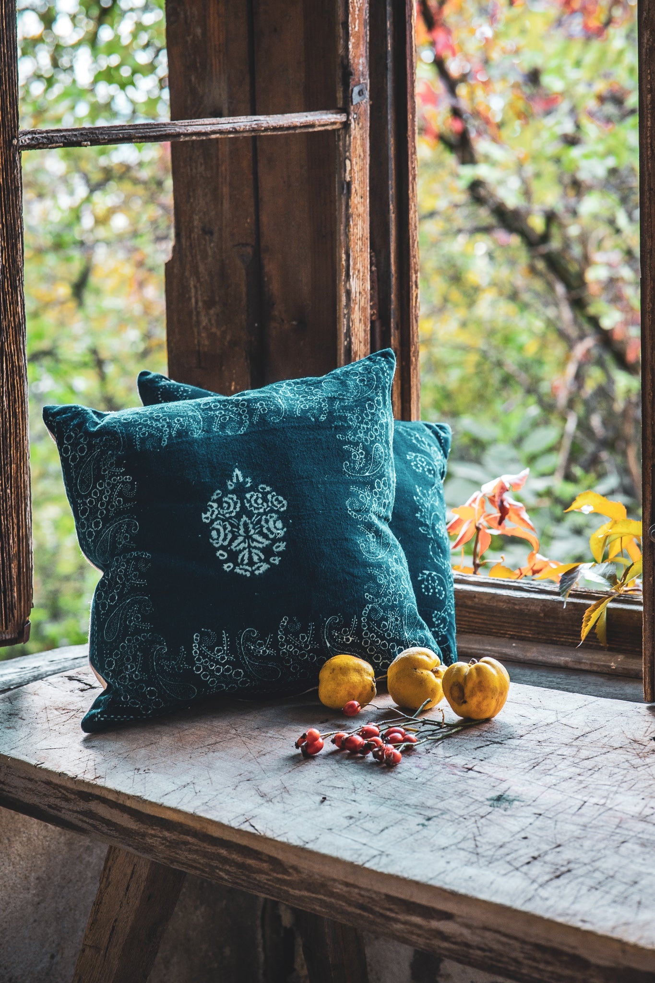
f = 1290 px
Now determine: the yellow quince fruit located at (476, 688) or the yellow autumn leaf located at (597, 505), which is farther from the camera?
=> the yellow autumn leaf
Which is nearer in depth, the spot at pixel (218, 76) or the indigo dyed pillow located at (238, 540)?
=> the indigo dyed pillow located at (238, 540)
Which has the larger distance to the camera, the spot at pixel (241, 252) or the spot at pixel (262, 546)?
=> the spot at pixel (241, 252)
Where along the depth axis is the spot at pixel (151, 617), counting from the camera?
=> 1.40 m
